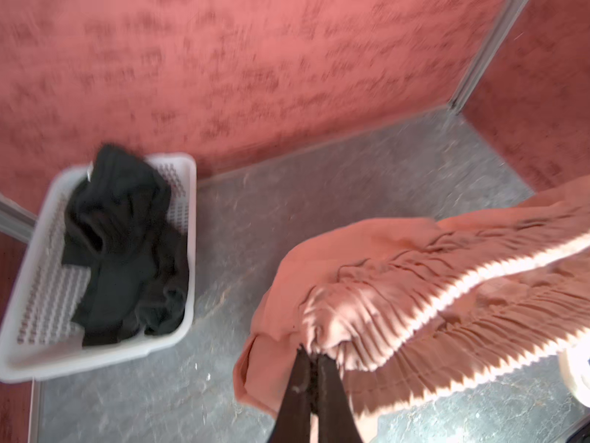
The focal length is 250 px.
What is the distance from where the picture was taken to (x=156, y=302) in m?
0.40

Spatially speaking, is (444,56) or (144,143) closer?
(144,143)

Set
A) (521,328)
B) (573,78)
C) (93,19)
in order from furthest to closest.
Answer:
(573,78) > (93,19) > (521,328)

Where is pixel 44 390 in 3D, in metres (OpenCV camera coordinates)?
(-0.414, 0.263, 0.449)

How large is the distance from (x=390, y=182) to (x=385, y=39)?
303mm

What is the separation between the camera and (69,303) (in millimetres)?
482

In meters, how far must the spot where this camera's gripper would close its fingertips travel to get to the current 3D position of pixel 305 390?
0.02

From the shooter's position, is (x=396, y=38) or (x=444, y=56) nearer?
(x=396, y=38)

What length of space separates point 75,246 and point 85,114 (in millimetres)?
220

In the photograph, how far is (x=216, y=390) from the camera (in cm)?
43.8

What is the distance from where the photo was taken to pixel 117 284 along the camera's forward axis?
1.571ft

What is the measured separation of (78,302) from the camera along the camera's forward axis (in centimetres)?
49.2

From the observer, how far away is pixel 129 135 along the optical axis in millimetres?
514

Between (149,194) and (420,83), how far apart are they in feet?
2.43

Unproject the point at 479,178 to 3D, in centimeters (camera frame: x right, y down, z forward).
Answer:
(50.0, -10.7, 63.1)

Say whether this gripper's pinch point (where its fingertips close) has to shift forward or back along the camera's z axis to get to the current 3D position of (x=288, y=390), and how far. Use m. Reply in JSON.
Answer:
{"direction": "back", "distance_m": 0.021}

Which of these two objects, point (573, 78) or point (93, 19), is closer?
point (93, 19)

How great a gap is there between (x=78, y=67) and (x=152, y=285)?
13.04 inches

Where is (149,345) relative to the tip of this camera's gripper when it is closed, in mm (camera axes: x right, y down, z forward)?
(-213, 116, 281)

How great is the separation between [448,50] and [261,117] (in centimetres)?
52.7

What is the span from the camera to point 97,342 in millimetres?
454

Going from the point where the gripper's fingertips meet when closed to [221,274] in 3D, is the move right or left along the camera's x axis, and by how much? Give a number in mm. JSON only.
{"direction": "left", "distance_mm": 156}

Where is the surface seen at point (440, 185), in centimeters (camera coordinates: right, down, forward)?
(38.4, -8.7, 62.2)

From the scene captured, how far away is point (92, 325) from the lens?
46.8 cm

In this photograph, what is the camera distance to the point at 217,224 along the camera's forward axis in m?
0.59

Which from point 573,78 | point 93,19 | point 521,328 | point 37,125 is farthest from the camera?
point 573,78

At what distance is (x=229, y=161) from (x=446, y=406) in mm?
664
